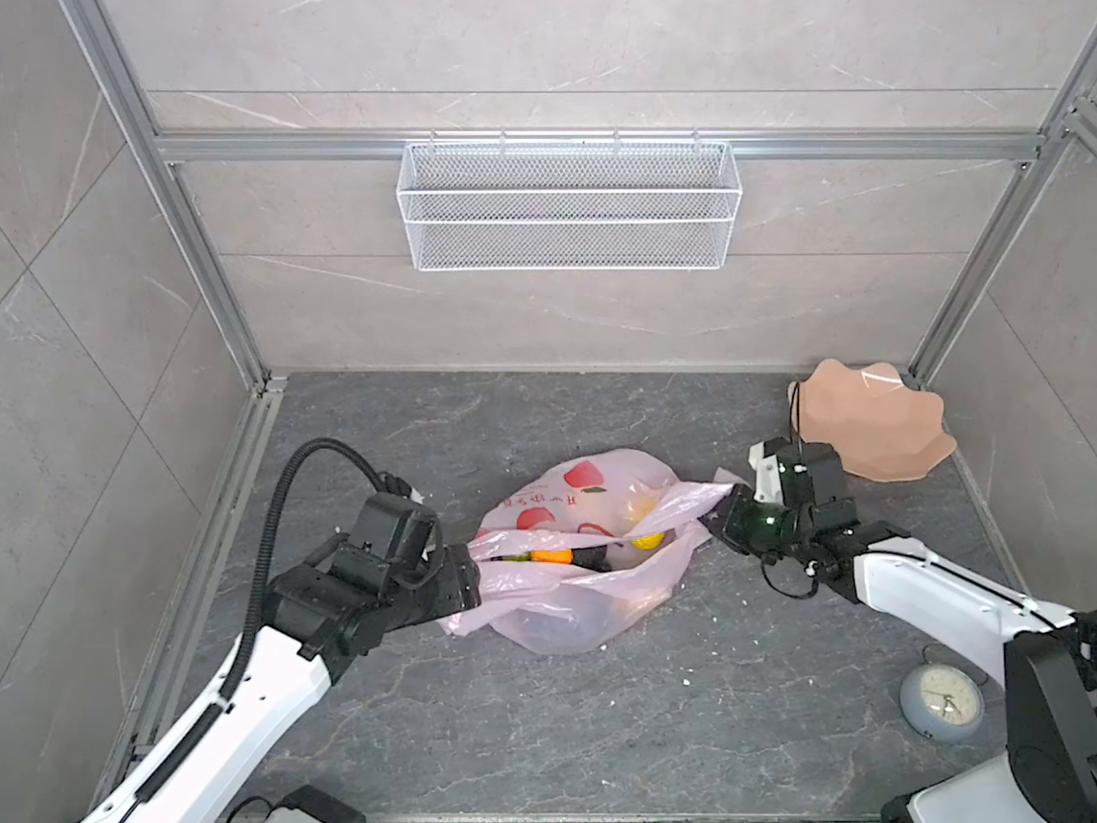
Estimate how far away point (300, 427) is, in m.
1.16
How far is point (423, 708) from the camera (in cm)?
86.5
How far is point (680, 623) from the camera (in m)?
0.94
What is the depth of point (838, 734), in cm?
84.9
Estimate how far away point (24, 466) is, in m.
0.75
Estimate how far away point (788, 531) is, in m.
0.76
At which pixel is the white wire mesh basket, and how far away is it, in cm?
(660, 217), 95.1 cm
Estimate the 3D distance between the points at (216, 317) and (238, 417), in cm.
19.3
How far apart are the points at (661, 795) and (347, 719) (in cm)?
38.7
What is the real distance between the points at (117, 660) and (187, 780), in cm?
58.2
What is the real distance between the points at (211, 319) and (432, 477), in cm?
44.5
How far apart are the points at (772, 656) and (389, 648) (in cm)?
49.8
